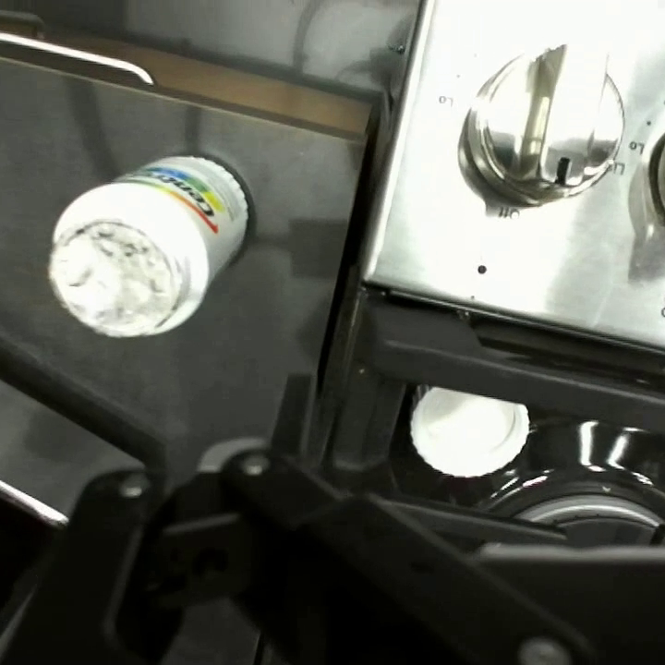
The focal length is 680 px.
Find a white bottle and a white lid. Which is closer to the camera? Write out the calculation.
White bottle: pixel (149, 234), depth ≈ 21.7 cm
White lid: pixel (469, 428), depth ≈ 29.2 cm
Compare the depths: 21.7 < 29.2
Answer: white bottle
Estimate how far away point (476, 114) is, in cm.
23.1
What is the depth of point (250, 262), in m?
0.325
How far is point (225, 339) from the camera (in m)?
0.340
